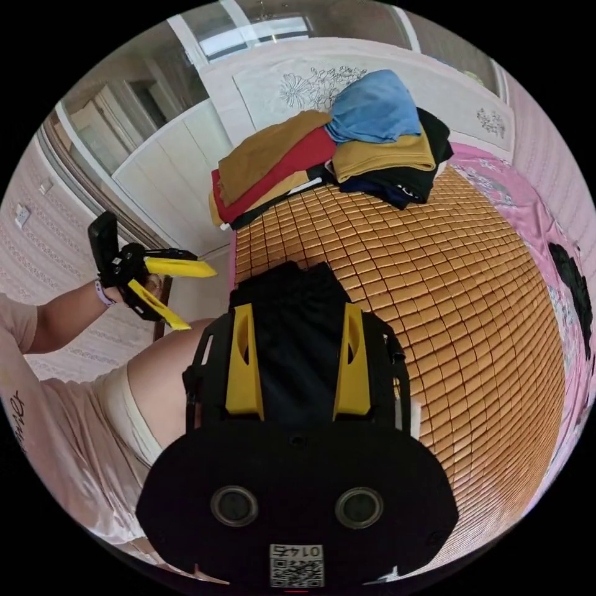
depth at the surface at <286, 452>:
4 centimeters
